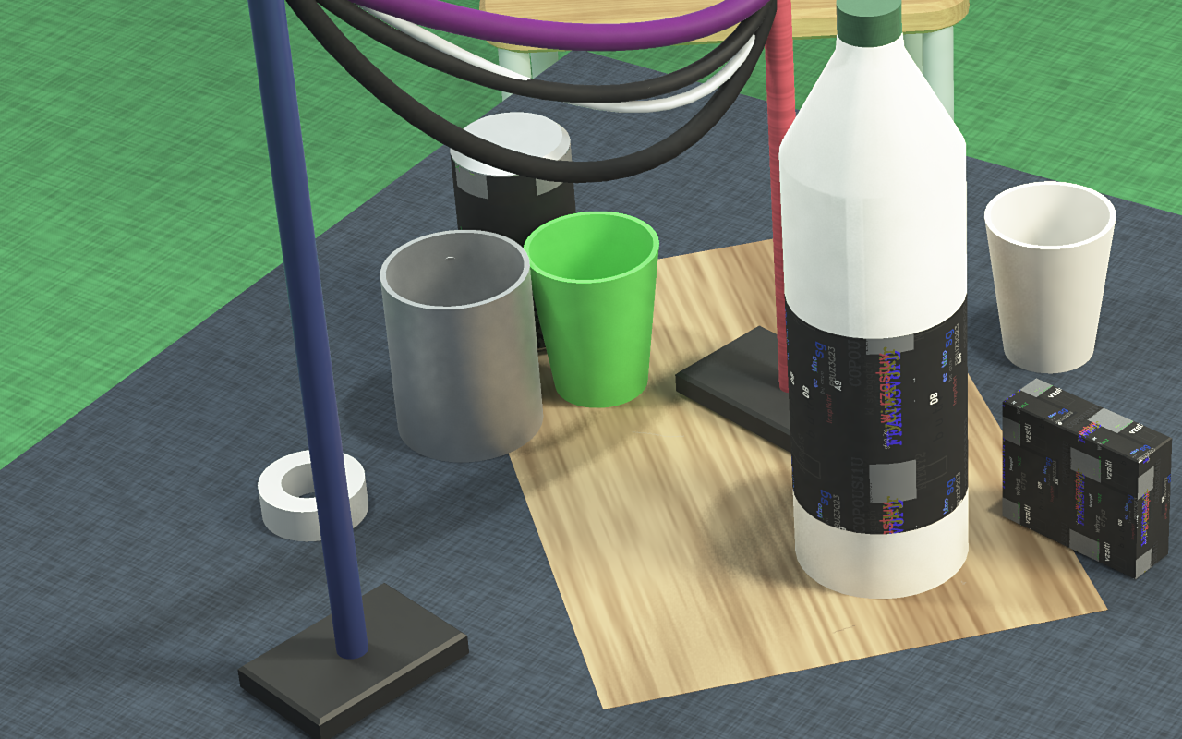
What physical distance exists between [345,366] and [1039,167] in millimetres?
1877

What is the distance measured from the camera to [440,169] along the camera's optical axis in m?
2.085

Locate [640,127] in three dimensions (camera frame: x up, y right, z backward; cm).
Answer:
(15.0, 3.1, -211.2)

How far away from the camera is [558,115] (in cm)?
213.2

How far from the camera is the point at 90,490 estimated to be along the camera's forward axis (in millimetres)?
1825

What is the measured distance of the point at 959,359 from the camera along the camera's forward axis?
1.648m

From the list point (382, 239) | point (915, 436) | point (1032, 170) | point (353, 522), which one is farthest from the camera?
point (1032, 170)

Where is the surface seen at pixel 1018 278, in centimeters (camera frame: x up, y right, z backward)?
(4.9, 22.8, -182.2)

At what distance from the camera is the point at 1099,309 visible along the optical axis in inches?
72.81

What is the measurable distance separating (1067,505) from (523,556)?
278 mm

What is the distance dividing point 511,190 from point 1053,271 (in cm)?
29.4

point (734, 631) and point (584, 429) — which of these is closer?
point (734, 631)

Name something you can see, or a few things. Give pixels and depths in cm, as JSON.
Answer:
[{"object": "cup", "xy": [1049, 272], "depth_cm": 181.1}]

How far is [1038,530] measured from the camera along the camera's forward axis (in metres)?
1.734

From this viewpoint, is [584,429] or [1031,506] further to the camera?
[584,429]

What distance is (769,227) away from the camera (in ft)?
6.570

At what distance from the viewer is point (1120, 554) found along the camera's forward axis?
1698 millimetres

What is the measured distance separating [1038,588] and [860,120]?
0.277 meters
